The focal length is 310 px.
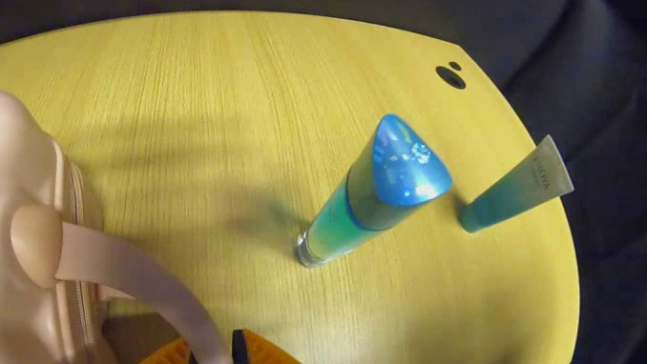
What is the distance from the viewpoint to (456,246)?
28.1 cm

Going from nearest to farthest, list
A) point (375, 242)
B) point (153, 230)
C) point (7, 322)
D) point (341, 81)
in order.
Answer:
point (7, 322), point (153, 230), point (375, 242), point (341, 81)

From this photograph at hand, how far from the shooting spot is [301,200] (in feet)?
0.830

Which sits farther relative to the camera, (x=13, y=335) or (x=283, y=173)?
(x=283, y=173)

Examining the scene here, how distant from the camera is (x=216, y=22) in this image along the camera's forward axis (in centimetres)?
33.7

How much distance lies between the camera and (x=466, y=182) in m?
0.326

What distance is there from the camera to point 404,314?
0.231 metres

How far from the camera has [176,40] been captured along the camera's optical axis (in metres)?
0.306

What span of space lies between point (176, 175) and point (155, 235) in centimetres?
6.2

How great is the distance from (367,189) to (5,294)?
0.146 m

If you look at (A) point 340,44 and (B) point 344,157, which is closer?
(B) point 344,157

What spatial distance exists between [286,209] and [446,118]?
25.7 centimetres

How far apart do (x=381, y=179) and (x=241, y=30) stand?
0.342 metres

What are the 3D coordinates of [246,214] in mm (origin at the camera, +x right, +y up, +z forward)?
(-60, -29, 232)

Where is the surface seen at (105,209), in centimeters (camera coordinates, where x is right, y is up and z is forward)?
(-17.1, -2.4, 19.6)

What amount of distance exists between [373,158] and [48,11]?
1.487 feet

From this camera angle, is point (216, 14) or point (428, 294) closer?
point (428, 294)

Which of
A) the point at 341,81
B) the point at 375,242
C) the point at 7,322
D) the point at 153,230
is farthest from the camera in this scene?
the point at 341,81

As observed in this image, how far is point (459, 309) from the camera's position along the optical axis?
0.251 m

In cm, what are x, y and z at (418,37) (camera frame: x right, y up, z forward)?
(19.0, 28.1, 47.1)

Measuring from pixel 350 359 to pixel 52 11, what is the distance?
22.03 inches

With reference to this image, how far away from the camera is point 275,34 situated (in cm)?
35.1

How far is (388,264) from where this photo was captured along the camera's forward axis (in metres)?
0.249
